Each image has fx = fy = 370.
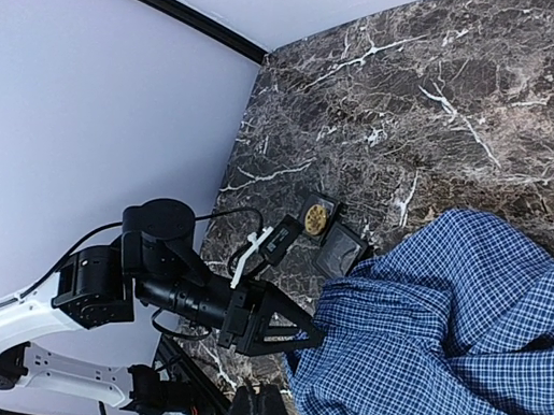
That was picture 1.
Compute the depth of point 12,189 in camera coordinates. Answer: 0.580 metres.
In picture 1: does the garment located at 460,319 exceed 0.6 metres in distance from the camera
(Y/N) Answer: N.
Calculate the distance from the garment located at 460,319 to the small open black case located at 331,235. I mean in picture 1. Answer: 0.242 metres.
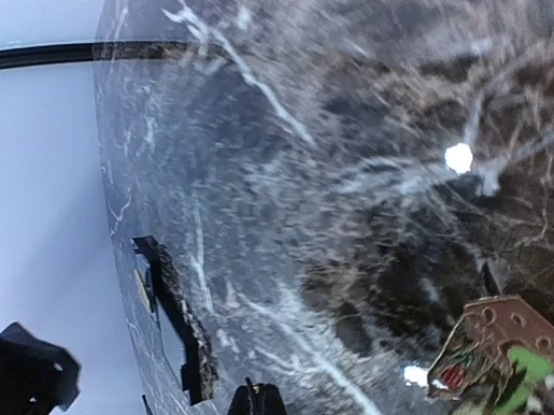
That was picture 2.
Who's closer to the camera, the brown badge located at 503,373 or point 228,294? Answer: The brown badge located at 503,373.
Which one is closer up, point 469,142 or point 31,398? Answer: Point 469,142.
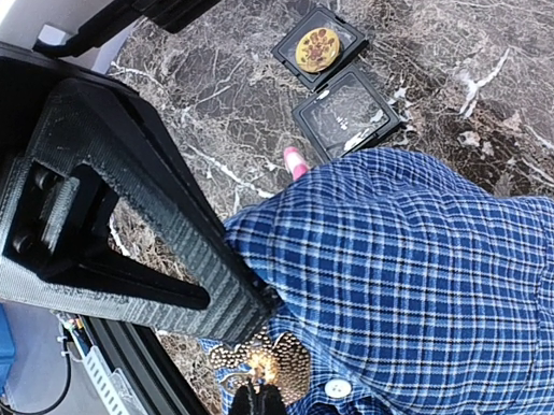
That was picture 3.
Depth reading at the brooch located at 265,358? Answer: 0.101 metres.
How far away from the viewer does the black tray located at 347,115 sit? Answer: 0.287 metres.
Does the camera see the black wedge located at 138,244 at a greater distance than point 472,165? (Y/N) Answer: Y.
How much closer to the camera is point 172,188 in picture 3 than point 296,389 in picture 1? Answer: 0.264 metres.
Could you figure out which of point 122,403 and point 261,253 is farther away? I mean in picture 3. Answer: Point 122,403.
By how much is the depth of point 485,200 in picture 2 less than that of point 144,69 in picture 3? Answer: 0.388 metres.
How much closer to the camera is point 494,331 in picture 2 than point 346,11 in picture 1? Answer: 0.532 metres.
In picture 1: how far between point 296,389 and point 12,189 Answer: 0.618 metres.
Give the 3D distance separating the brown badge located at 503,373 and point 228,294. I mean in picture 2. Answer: 0.137 metres.
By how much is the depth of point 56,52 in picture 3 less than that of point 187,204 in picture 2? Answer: 0.120 metres.
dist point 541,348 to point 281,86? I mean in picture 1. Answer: 0.653 metres.
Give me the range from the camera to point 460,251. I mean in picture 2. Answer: 0.070 metres.
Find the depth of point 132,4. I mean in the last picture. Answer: 0.083 metres.
